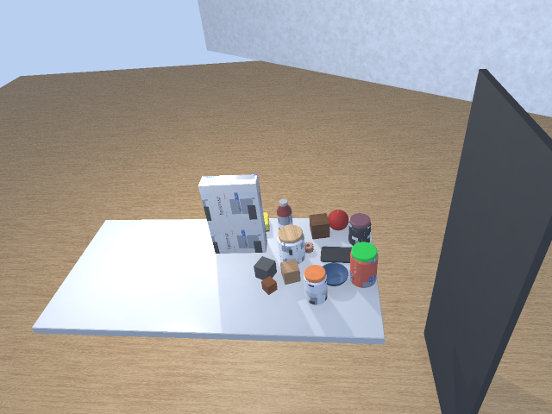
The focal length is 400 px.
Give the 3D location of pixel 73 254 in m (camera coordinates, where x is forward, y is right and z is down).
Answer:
(2.617, -1.318, 0.306)

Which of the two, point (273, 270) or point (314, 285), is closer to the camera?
point (314, 285)

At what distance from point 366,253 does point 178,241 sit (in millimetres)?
702

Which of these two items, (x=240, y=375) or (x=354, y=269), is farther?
(x=240, y=375)

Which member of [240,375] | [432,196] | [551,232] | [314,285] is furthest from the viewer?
[432,196]

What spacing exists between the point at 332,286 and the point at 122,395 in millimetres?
1188

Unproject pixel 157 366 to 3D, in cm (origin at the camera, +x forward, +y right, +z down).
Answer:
(190.5, -56.3, 75.5)

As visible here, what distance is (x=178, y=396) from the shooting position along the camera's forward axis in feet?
5.83

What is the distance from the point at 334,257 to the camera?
1.34 m

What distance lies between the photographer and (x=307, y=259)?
1.36 m

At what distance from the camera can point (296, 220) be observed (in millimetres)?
1534

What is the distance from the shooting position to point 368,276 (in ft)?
3.94

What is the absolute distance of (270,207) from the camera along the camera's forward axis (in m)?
2.82

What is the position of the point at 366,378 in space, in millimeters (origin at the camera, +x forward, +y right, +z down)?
(1760, 399, 750)

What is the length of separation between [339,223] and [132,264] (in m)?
0.75

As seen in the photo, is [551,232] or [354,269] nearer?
[551,232]

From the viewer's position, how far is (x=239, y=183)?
124.1 cm

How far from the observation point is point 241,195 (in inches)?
49.70

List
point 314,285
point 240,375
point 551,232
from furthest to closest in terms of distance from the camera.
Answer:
1. point 240,375
2. point 314,285
3. point 551,232

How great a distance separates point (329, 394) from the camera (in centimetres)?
171.8

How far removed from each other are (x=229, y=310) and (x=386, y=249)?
1.41 meters

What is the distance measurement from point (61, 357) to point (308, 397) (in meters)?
1.24

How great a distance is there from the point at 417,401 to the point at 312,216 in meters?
0.92
